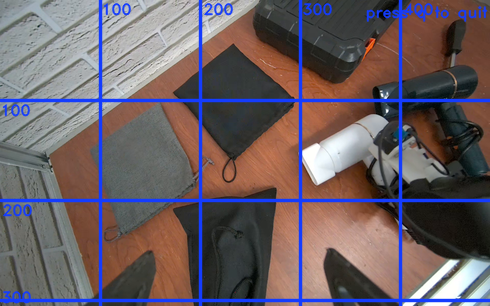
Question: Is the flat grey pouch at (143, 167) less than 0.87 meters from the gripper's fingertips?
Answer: yes

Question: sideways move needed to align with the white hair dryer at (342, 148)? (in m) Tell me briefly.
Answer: Roughly 0.186 meters right for the white hair dryer at (342, 148).

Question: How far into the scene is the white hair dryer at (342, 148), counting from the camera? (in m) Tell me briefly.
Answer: Its depth is about 0.316 meters.

